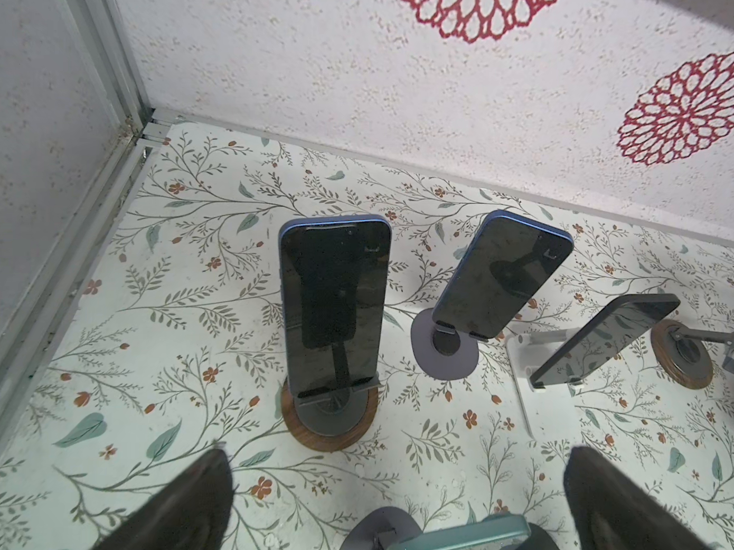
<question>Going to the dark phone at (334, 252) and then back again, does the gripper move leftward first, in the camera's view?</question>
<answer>yes</answer>
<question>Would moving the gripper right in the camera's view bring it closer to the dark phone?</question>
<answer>no</answer>
